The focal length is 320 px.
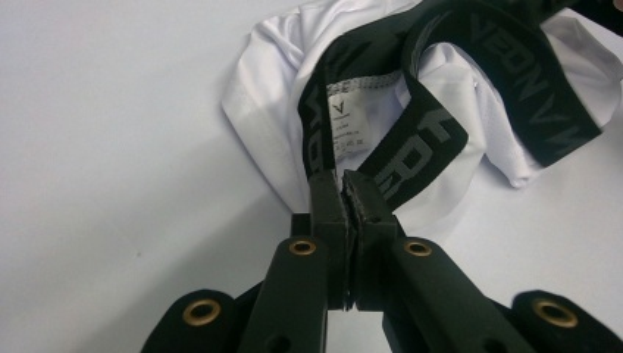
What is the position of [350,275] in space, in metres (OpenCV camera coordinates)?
(0.010, 0.025, 0.081)

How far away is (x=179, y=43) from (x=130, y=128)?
2.93 inches

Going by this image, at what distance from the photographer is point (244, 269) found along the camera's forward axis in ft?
0.441

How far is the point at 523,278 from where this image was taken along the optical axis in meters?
0.169

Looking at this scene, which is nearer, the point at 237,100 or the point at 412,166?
the point at 412,166

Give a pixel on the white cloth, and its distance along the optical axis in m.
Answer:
[268, 94], 0.176 m

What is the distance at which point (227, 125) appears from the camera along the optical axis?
0.175 meters

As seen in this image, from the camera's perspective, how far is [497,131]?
196mm

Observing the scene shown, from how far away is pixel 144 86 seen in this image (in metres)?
0.175

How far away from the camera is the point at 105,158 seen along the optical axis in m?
0.146

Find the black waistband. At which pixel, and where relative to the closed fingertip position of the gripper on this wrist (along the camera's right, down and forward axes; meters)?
[419, 138], offset (0.026, -0.020, -0.009)

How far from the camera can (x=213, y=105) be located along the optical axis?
0.593 ft

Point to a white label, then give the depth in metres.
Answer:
(347, 116), 0.168 metres

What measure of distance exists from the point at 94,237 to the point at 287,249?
99 mm

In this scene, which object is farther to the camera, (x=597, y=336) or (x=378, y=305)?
(x=378, y=305)

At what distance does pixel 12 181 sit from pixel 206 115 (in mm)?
87

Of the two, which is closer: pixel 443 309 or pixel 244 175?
pixel 443 309

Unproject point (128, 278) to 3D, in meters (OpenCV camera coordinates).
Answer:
(-0.070, 0.039, 0.122)

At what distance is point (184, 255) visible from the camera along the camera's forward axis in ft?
0.431

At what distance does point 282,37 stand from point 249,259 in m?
0.148
